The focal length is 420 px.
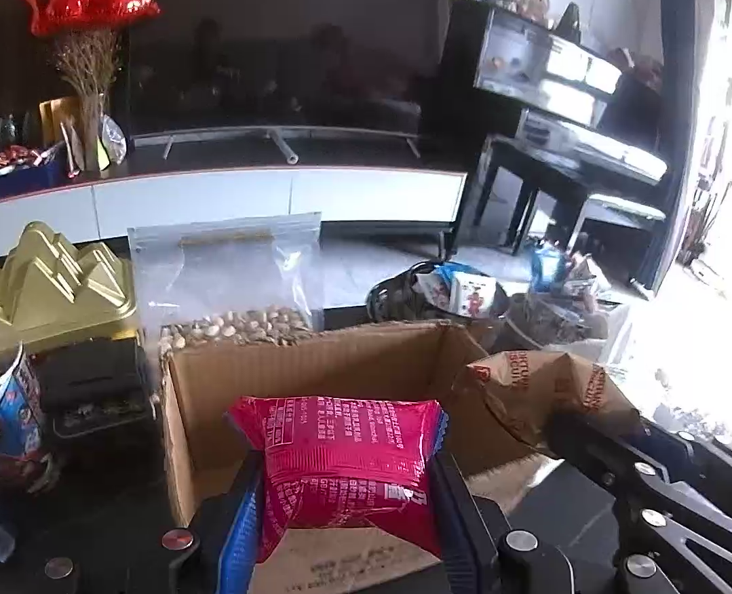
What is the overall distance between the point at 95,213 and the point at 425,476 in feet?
4.424

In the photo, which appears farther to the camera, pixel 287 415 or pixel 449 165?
pixel 449 165

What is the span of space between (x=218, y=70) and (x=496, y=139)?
3.385 ft

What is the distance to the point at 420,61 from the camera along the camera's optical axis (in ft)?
4.945

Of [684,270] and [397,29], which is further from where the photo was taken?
[684,270]

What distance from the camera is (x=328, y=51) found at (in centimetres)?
137.1

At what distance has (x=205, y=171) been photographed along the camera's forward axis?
1.177 m

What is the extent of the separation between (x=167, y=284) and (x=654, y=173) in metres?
2.250

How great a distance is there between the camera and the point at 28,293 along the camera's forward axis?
0.307 metres

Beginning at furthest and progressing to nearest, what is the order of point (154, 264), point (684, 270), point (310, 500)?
1. point (684, 270)
2. point (154, 264)
3. point (310, 500)

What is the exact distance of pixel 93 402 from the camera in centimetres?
30.1

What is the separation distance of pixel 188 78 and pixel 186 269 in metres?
1.210

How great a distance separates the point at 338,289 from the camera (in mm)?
1384

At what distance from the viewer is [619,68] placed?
5.352ft

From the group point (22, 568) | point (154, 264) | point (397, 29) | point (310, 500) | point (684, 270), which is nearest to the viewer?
point (310, 500)

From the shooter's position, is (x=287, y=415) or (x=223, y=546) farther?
(x=287, y=415)

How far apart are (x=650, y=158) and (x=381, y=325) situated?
2080 millimetres

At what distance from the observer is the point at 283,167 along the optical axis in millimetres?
1273

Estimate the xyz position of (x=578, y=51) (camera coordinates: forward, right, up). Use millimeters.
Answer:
(1510, 978, 1178)

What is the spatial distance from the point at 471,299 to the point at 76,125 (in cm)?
137.5

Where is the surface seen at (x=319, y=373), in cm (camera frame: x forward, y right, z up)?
(31.3, -3.5, -5.8)

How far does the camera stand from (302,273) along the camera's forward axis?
467mm

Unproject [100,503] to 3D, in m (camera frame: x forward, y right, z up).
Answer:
(0.287, -0.242, -0.179)
